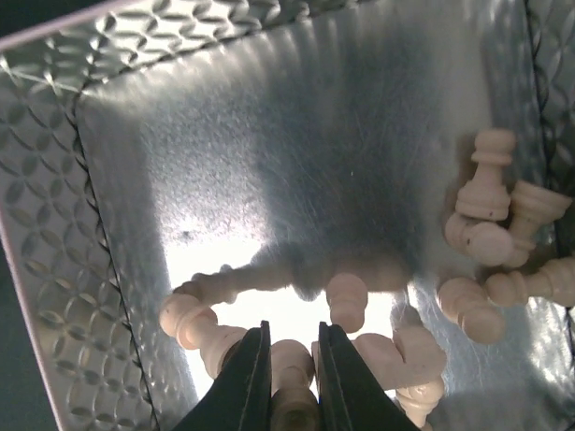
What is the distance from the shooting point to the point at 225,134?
14.1 cm

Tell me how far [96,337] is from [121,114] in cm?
8.8

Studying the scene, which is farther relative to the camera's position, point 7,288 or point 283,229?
point 7,288

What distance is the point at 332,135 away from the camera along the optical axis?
13.5 cm

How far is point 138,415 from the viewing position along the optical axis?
0.15 meters

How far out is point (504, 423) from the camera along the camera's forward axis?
0.14 meters

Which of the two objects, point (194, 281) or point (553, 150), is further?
point (194, 281)

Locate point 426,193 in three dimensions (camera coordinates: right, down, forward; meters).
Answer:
(0.050, -0.008, 0.133)

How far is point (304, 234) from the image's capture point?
0.466ft

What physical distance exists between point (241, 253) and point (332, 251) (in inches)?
1.42

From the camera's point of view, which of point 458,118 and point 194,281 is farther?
point 194,281

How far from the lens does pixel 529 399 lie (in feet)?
0.45

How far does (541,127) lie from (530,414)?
0.11 metres

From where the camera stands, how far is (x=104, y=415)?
0.437 ft

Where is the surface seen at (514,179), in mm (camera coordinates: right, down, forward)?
(79, -13, 127)

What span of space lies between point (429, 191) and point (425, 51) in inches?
1.90

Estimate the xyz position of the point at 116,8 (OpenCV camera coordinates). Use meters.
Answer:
(-0.045, -0.055, 0.096)

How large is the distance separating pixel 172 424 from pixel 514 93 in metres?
0.19

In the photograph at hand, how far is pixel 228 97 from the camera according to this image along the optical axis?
13.9 centimetres

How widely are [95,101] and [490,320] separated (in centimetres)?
16.3

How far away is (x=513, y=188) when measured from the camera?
12.7cm
